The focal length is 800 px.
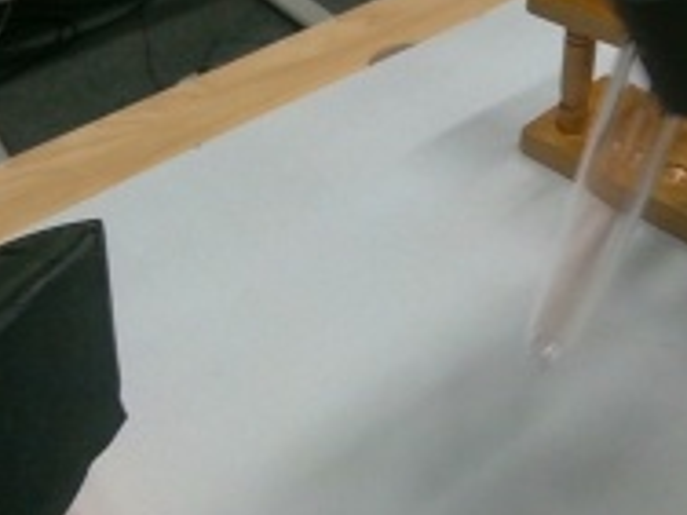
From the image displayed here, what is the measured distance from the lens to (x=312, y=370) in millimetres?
310

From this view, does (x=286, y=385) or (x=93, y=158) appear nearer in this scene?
(x=286, y=385)

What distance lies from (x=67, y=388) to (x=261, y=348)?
238 mm

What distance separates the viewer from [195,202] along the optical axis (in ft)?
1.284

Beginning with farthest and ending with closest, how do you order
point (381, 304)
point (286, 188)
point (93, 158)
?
1. point (93, 158)
2. point (286, 188)
3. point (381, 304)

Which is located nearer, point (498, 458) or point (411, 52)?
point (498, 458)

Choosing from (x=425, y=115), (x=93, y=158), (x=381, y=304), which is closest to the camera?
(x=381, y=304)

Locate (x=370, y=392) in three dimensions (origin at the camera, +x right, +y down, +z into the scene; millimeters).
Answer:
(11, 50, 299)

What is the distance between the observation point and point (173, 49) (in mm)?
1799

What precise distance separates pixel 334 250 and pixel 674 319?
0.146 meters

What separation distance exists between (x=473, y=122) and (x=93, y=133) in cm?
22.9

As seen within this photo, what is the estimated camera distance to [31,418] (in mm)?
78

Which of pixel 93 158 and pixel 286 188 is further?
pixel 93 158

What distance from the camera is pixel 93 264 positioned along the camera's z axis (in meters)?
0.088

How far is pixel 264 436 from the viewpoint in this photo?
29.1 centimetres

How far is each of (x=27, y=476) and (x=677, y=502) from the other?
0.230 m

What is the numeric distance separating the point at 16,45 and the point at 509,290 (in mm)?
1843

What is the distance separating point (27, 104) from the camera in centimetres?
170.0

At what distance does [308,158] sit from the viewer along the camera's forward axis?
407mm

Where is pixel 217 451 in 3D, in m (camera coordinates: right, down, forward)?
(-0.044, 0.069, 0.289)

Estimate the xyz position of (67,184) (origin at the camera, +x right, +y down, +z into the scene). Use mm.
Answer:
(-153, -41, 450)

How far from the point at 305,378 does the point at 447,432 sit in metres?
0.060

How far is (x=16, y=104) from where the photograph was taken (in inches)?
67.08
